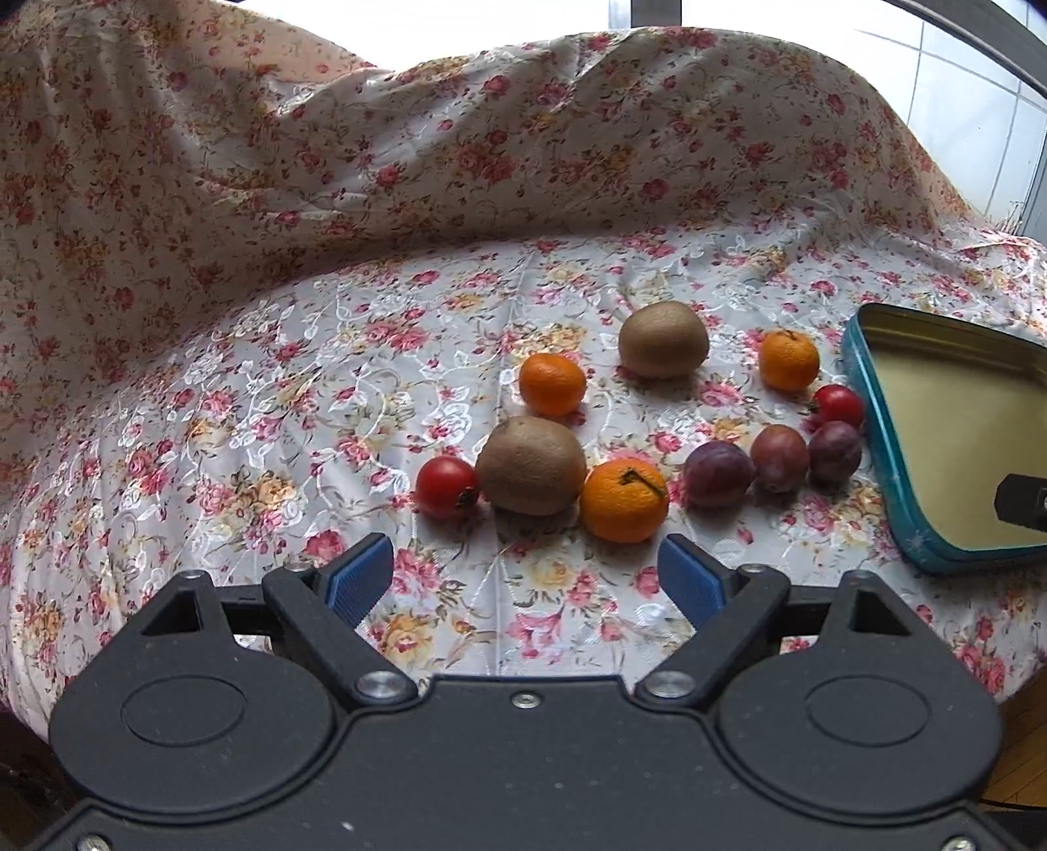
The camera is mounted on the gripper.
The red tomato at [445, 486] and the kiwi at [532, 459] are 46 mm apart.
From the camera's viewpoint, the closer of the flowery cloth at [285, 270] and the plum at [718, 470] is the plum.
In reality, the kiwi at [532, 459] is 52 mm wide.
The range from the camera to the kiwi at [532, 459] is 228 mm.
